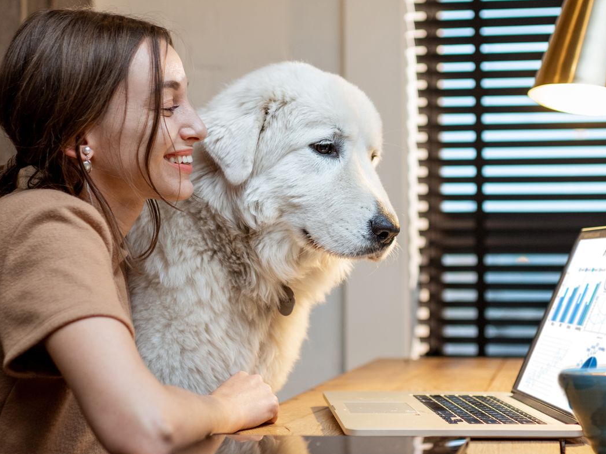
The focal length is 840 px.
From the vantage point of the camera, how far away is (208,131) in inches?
65.8

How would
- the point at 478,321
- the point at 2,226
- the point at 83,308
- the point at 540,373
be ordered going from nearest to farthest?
the point at 83,308 < the point at 2,226 < the point at 540,373 < the point at 478,321

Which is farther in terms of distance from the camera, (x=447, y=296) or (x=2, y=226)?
(x=447, y=296)

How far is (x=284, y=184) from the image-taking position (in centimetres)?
172

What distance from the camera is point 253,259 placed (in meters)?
1.64

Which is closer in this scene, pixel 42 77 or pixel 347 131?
pixel 42 77

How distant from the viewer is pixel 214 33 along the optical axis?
286 cm

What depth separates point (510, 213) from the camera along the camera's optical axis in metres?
2.79

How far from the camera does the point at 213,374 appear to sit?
1.54 metres

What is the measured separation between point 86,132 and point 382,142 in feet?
3.09

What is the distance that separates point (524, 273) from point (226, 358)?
4.93ft

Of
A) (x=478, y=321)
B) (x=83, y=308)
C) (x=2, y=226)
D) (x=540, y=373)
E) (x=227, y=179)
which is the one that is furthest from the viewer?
(x=478, y=321)

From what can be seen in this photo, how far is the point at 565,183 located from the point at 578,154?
0.35 ft

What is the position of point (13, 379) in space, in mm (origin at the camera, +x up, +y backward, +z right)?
(-191, -1087, -363)

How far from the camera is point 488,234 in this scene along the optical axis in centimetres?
280

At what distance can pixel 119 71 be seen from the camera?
1284 millimetres

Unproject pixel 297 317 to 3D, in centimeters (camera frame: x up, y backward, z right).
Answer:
(-19, -175, -1)

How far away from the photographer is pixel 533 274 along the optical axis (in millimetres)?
2777

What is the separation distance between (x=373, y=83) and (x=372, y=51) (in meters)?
0.11

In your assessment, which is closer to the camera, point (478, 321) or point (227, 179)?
point (227, 179)

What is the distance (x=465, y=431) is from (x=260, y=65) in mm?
1974

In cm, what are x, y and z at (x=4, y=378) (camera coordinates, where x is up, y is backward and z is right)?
(-19, -109, -37)

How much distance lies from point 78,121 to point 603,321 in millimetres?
839
